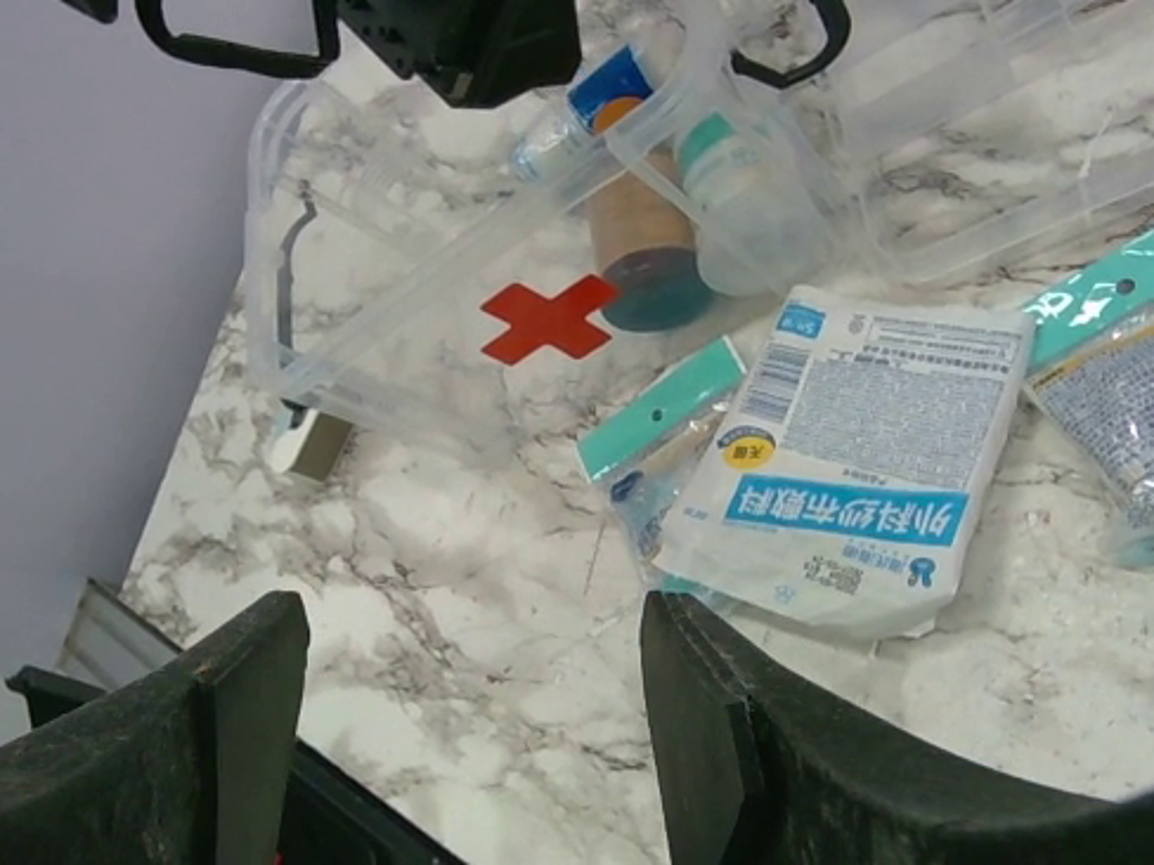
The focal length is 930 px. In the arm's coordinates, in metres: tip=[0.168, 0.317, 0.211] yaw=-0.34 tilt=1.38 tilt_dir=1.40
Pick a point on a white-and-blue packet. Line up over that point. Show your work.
White-and-blue packet: pixel (854, 457)
Going straight down, the gripper lands at: (917, 753)
Gap right in the image ≈ 0.008 m, after correcting for the viewing angle (in raw pixels, the point is left of the landing spot)
Gap up in the image ≈ 0.089 m
Image right, in the arm's axes = (cos(yaw), sin(yaw)) = (cos(-0.34), sin(-0.34)) = (0.943, -0.333)
Image up, in the arm's axes = (-sin(yaw), cos(yaw)) = (0.333, 0.943)
Move = gap right * image right + gap up * image up = 0.008 * (0.943, -0.333) + 0.089 * (0.333, 0.943) = (0.037, 0.081) m
Goal = tip + move = (0.168, 0.317) + (0.037, 0.081) = (0.205, 0.398) m
Length of the move = sqrt(0.037^2 + 0.081^2) = 0.089 m
Lined up before moving (within 0.02 m)? 0.089 >= 0.02, so no
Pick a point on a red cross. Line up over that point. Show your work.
Red cross: pixel (547, 317)
Going straight down, the gripper lands at: (917, 753)
Gap right in the image ≈ -0.074 m
Gap up in the image ≈ 0.154 m
Image right, in the arm's axes = (cos(yaw), sin(yaw)) = (cos(-0.34), sin(-0.34)) = (0.943, -0.333)
Image up, in the arm's axes = (-sin(yaw), cos(yaw)) = (0.333, 0.943)
Move = gap right * image right + gap up * image up = -0.074 * (0.943, -0.333) + 0.154 * (0.333, 0.943) = (-0.018, 0.170) m
Goal = tip + move = (0.168, 0.317) + (-0.018, 0.170) = (0.150, 0.487) m
Length of the move = sqrt((-0.018)^2 + 0.170^2) = 0.171 m
Lined up before moving (within 0.02 m)? 0.171 >= 0.02, so no
